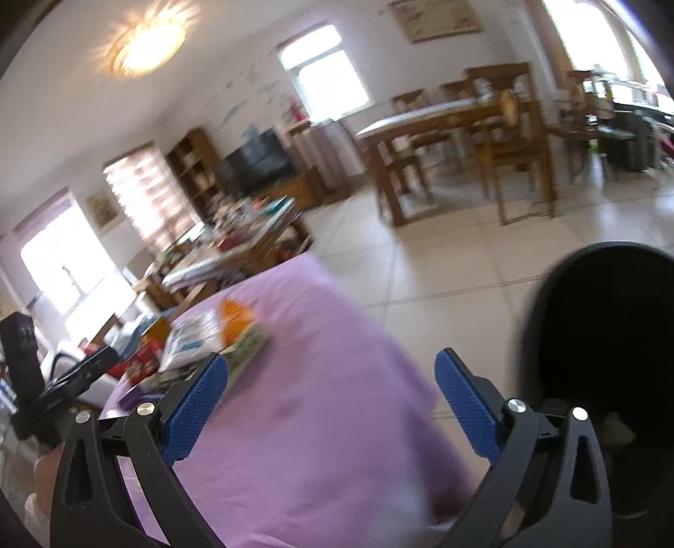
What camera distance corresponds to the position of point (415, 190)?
2.306 meters

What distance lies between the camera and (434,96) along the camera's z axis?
87.59 inches

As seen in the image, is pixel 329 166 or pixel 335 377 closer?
pixel 335 377

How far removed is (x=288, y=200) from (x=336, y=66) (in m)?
1.958

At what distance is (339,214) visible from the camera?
2642 millimetres

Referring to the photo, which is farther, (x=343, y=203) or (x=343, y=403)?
(x=343, y=203)

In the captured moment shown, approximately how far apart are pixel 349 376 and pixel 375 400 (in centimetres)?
3.0

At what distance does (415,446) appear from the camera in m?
0.137

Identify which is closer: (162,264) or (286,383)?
(286,383)

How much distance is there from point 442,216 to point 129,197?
3.993 m

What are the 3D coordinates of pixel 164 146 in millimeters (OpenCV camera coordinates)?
(-3031, -2437, 3472)

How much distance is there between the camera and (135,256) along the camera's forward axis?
282.1cm

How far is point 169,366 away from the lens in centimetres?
29.1

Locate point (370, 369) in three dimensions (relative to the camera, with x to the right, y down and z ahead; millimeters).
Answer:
(30, 68, 192)

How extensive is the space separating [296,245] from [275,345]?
2032mm

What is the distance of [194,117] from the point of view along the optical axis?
3.088 meters

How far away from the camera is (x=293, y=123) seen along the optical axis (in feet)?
9.546
